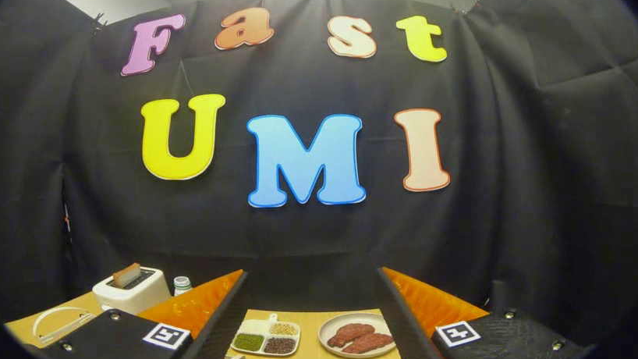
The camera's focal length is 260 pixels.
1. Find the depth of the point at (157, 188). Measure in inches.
27 in
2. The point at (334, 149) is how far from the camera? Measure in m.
0.74 m
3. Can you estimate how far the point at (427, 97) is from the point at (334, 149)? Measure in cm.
39 cm
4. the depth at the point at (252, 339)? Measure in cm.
48 cm
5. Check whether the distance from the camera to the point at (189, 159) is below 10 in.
No
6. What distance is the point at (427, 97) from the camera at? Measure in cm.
77 cm
